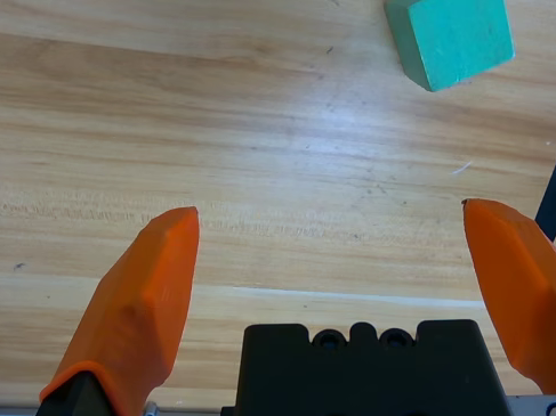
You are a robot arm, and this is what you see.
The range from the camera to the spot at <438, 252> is 11 inches.
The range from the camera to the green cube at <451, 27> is 7 inches.
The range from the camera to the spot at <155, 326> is 4 inches.
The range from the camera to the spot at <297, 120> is 10 inches.
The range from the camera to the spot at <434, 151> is 10 inches.
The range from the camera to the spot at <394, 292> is 12 inches.
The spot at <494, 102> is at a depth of 10 inches.
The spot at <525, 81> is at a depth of 9 inches.
